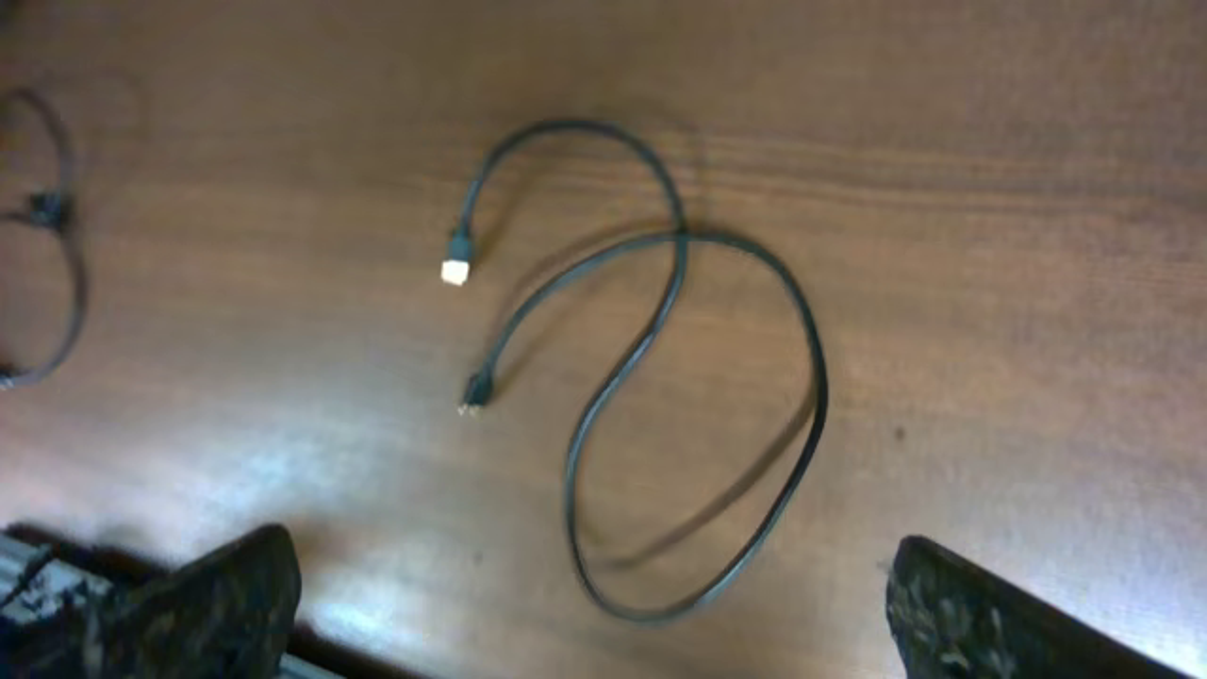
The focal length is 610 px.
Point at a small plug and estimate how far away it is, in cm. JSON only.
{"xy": [455, 270], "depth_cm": 37.9}
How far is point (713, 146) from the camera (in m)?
0.331
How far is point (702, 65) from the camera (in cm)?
33.5
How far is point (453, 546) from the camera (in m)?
0.384
